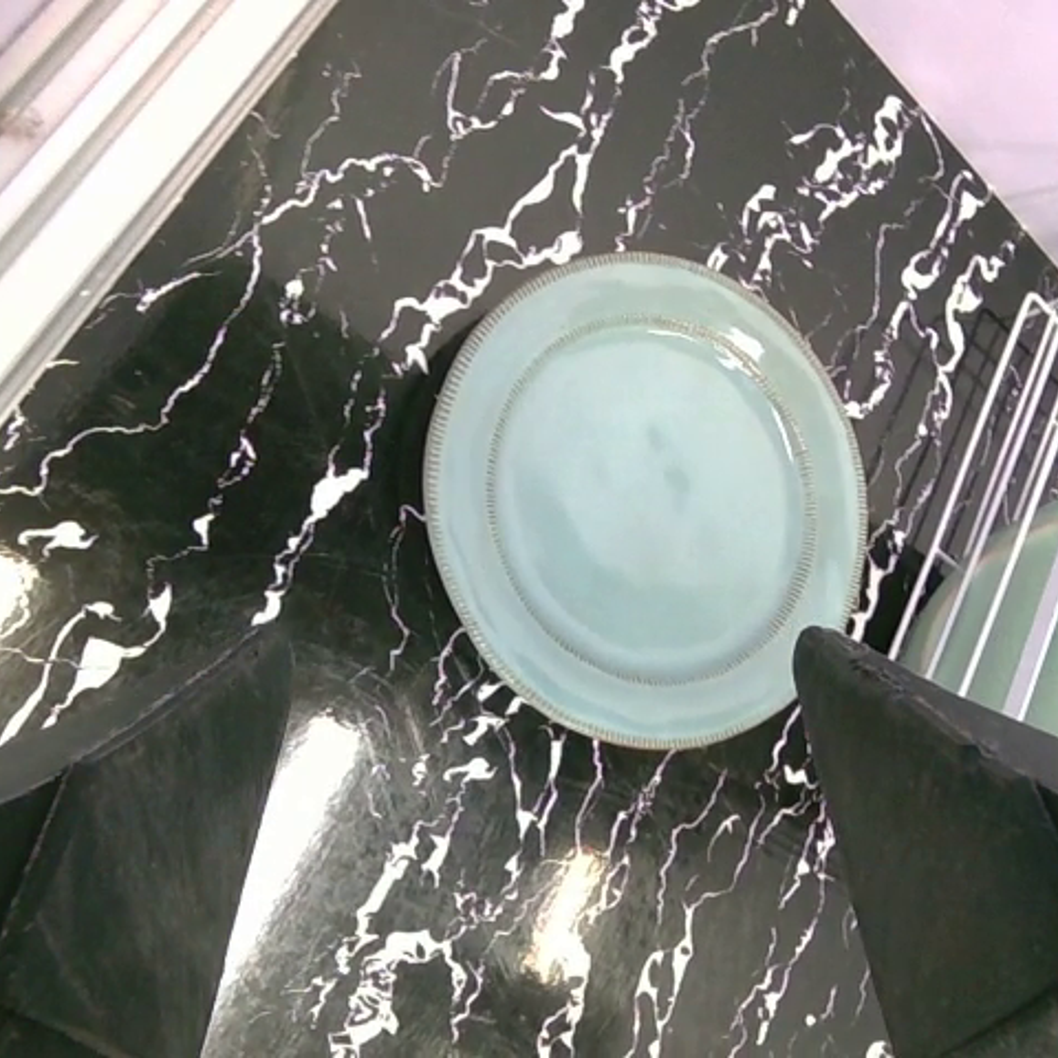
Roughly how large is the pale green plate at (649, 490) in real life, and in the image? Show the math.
True size ≈ 21.8 cm
Edge pixels: (535, 280), (756, 722)
Size in pixels = √((756 − 535)² + (722 − 280)²) = 494 px
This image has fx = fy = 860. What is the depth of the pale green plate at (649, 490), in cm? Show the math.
Depth = focal length × true size / size in pixels = 860 × 21.8 / 494 = 38.0 cm
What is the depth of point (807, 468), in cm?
42.2
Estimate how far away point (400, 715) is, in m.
0.367
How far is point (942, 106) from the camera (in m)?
0.523
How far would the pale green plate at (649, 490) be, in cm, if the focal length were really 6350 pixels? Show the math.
Depth = focal length × true size / size in pixels = 6350 × 21.8 / 494 = 280.2 cm
